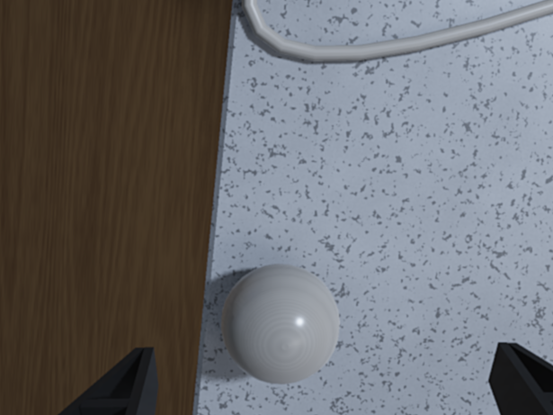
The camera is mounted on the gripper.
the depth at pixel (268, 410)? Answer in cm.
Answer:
24.7cm
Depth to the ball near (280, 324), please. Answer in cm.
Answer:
19.7cm
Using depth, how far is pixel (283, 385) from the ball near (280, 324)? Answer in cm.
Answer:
6.0cm
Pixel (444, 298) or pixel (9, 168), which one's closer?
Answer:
pixel (444, 298)
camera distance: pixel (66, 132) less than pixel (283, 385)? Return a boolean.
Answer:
false
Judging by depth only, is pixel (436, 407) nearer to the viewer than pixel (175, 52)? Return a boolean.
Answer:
true
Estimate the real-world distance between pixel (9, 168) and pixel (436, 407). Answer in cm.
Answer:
82.3cm
